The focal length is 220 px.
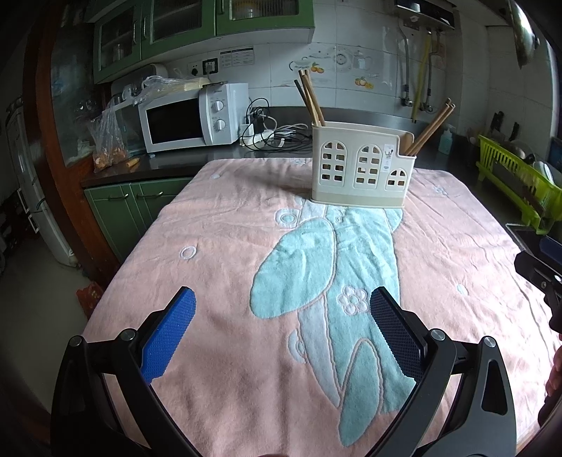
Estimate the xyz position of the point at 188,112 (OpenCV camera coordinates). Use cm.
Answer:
(-36.5, -44.2, 69.5)

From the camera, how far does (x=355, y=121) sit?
98.2 centimetres

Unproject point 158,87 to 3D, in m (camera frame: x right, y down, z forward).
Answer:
(-0.512, -0.570, 0.639)

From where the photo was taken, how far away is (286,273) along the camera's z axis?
0.27 m

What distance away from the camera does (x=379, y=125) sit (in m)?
0.98

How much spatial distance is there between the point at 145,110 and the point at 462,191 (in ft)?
3.87

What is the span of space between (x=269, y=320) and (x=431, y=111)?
4.175 feet

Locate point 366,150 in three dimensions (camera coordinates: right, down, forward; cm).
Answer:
(13.8, -12.6, 32.4)

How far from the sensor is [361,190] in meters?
0.37

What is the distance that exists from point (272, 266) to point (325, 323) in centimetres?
10.0

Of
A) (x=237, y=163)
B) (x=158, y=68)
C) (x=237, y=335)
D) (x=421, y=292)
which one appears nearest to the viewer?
(x=237, y=335)

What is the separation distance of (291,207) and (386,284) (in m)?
0.21

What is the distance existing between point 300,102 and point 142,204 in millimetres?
882

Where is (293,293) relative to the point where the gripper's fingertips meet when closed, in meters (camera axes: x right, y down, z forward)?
(0.012, 0.042, 0.111)

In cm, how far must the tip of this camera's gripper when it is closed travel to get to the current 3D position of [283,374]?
10.6

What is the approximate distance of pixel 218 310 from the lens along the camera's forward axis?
0.724ft

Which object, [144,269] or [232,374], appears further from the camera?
[144,269]

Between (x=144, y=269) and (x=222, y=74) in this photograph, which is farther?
(x=222, y=74)

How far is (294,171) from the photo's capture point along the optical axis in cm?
52.1

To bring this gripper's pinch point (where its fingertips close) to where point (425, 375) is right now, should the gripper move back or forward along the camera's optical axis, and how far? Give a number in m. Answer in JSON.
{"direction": "back", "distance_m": 0.089}

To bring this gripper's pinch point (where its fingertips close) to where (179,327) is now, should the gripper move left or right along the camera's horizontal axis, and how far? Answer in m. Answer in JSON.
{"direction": "left", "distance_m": 0.049}

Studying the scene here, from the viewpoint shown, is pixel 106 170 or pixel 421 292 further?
pixel 106 170

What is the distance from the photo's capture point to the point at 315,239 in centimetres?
31.4

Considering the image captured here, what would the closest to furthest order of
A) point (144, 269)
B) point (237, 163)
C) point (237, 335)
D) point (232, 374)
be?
1. point (232, 374)
2. point (237, 335)
3. point (144, 269)
4. point (237, 163)

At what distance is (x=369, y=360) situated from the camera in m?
0.17

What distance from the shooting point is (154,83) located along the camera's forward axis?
0.63 meters

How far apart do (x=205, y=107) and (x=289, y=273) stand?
0.70 metres
